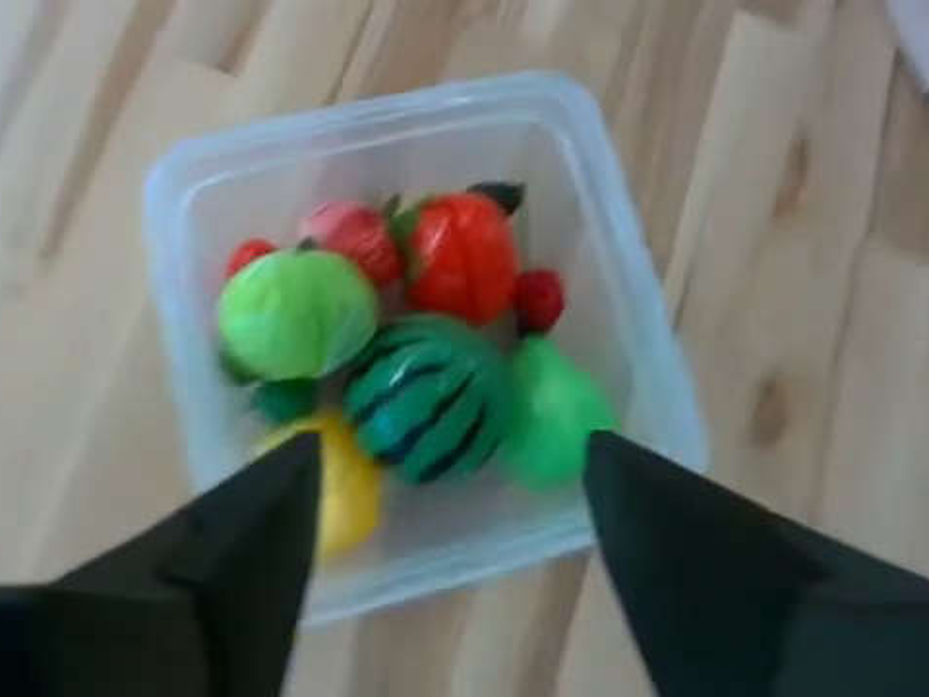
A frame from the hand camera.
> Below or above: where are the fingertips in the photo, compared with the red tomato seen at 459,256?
The fingertips appear below the red tomato seen at 459,256 in the photo.
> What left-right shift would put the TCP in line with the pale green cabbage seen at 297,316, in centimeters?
Probably 4.7 centimeters left.
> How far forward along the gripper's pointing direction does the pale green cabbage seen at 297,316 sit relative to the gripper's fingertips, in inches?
The pale green cabbage seen at 297,316: 4.0 inches.
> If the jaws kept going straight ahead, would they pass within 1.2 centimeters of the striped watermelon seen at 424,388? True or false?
false
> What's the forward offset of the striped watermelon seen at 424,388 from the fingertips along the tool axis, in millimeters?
102 millimeters or so.
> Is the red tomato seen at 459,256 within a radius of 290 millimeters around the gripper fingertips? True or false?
true
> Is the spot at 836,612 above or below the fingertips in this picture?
In the picture, the spot at 836,612 is below the fingertips.
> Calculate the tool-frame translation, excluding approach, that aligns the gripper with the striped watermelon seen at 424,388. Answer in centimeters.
Go 0.5 centimeters left and 2.9 centimeters down.
